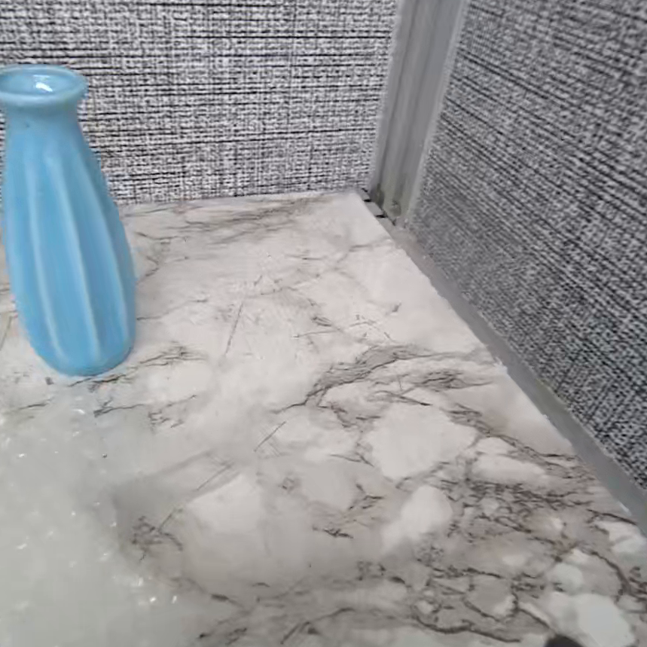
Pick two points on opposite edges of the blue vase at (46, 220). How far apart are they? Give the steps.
Physical span ≈ 4.9 cm
Edges: (1, 228), (116, 209)
Apparent span = sqrt((116 - 1)^2 + (228 - 209)^2) = 117 px
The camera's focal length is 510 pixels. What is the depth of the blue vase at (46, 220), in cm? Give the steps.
Depth = focal length * physical span / apparent span = 510 * 4.9 / 117 = 21.4 cm
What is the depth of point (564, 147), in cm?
32.5
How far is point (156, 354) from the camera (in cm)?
29.6
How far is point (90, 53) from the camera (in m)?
0.372
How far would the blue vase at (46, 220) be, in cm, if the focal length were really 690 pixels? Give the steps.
Depth = focal length * physical span / apparent span = 690 * 4.9 / 117 = 28.9 cm
